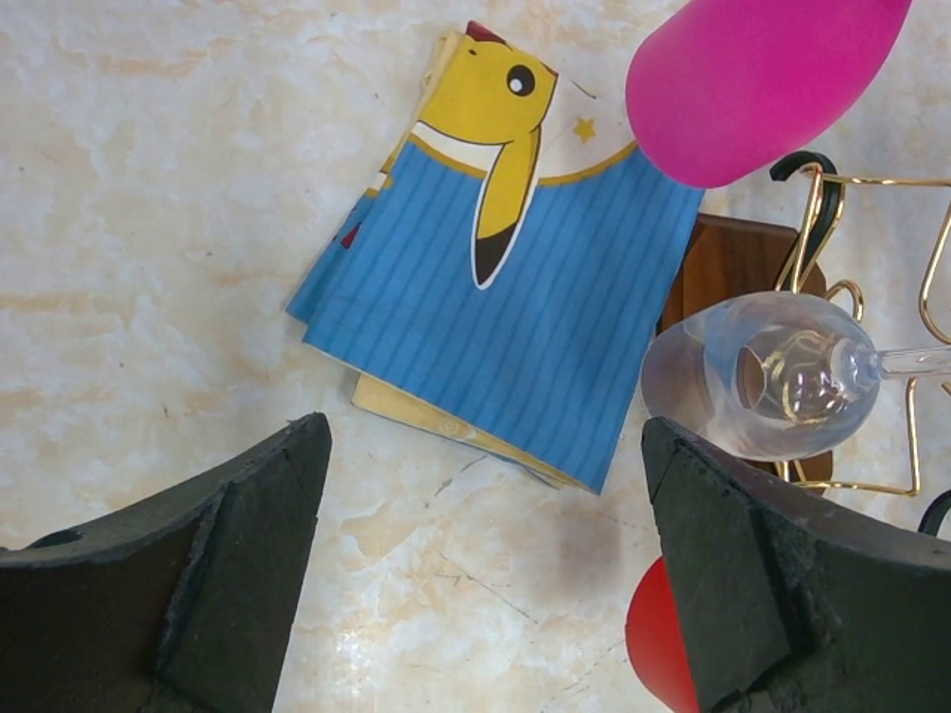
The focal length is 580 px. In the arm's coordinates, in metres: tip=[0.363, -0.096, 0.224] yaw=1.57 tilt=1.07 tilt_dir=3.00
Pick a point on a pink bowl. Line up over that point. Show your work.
Pink bowl: pixel (737, 80)
Spot straight below the gripper: (407, 451)
Gap right in the picture ≈ 0.108 m
Gap up in the picture ≈ 0.139 m
Picture right, in the arm's axes = (cos(yaw), sin(yaw)) = (cos(1.57), sin(1.57)) = (0.001, 1.000)
Picture up, in the arm's axes = (-sin(yaw), cos(yaw)) = (-1.000, 0.001)
Move = gap right × picture right + gap up × picture up = 0.108 × (0.001, 1.000) + 0.139 × (-1.000, 0.001) = (-0.139, 0.108) m
Goal = tip + move = (0.363, -0.096) + (-0.139, 0.108) = (0.224, 0.012) m
Length of the move = √((-0.139)² + 0.108²) = 0.176 m
Lined up already (within 0.02 m)? 0.176 ≥ 0.02, so no
